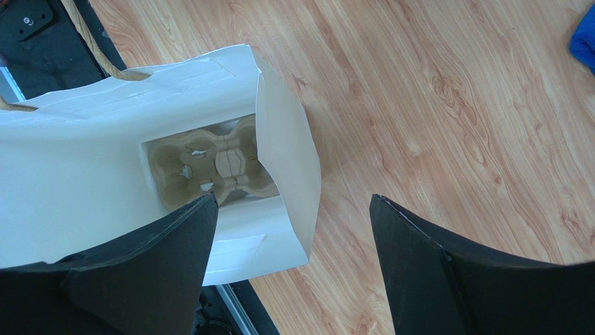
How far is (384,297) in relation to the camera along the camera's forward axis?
0.422 meters

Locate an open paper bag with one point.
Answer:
[83, 139]

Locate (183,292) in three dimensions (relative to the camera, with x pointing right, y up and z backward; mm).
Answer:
(-39, -44, -105)

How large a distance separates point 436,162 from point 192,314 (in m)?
0.370

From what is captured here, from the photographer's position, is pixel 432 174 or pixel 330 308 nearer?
pixel 432 174

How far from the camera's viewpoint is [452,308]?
0.071 metres

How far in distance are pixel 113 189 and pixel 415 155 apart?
1.217 feet

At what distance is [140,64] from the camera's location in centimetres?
42.5

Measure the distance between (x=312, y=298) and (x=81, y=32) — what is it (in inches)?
19.96

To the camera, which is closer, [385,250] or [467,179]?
[385,250]

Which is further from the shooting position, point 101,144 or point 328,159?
point 328,159

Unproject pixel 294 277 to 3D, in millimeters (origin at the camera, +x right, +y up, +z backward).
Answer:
(1, -159, -432)

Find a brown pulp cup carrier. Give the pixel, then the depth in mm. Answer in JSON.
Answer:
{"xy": [216, 161], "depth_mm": 406}

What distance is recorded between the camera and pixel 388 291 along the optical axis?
0.119 m

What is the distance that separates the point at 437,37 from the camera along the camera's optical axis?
385 millimetres

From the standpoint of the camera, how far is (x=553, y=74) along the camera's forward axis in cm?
37.6

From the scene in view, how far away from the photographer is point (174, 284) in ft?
0.321

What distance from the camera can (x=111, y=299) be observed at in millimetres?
65

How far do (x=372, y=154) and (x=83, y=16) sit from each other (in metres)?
0.456
